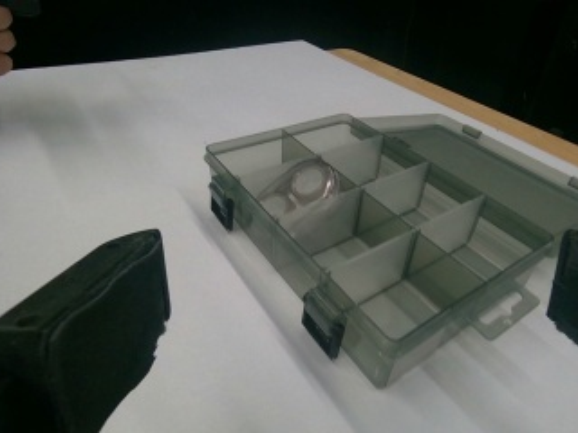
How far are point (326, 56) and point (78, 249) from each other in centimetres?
48.3

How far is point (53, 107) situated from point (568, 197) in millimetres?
501

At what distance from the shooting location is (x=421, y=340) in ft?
0.535

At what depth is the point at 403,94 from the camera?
49.6 cm

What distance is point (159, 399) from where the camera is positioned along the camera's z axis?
0.184 m

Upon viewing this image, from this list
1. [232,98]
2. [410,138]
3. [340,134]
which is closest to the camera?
[340,134]

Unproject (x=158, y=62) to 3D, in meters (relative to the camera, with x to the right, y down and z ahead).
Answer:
(-0.177, -0.211, 0.552)

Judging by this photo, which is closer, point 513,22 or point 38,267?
point 38,267

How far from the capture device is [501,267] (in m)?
0.247

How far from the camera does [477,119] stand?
474 mm

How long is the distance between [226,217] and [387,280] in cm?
11.2

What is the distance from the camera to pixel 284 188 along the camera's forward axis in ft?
0.891

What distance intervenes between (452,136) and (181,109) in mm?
289

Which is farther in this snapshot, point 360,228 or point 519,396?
point 360,228

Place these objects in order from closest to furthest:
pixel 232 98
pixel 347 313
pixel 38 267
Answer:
1. pixel 347 313
2. pixel 38 267
3. pixel 232 98

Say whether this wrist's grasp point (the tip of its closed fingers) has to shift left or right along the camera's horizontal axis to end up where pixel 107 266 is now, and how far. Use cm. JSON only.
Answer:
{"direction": "left", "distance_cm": 5.1}

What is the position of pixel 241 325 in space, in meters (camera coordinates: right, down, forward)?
(-0.025, 0.059, 0.216)

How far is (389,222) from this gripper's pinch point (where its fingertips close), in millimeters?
132

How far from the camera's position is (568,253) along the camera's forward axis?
7.5 cm

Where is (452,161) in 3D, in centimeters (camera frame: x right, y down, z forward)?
(15.2, -5.1, 35.2)

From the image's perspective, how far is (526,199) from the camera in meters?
0.311

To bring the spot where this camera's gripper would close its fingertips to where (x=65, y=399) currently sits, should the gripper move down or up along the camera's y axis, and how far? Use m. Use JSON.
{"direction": "down", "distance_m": 0.021}

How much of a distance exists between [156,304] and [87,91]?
1.504 ft

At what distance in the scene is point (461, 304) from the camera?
0.172m

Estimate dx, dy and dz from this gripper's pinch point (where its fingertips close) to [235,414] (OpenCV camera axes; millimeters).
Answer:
(-43, 82, 67)

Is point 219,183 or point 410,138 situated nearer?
point 219,183

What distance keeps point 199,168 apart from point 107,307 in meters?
0.281
